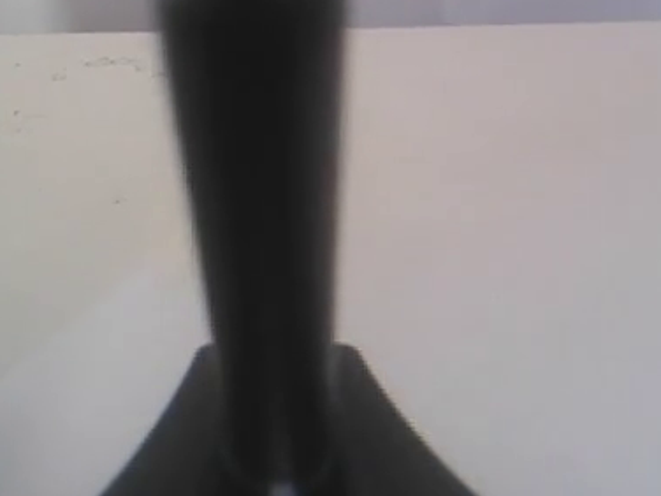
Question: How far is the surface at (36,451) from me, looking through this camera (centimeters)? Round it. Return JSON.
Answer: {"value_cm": 38}

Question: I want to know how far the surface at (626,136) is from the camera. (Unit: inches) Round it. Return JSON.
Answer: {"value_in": 16}

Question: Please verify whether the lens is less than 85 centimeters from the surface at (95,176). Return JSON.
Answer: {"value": true}

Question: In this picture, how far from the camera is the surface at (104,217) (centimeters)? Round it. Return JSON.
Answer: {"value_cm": 45}

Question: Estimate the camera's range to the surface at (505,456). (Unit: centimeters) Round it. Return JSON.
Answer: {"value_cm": 34}

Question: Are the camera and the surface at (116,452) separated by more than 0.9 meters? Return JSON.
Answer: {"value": false}

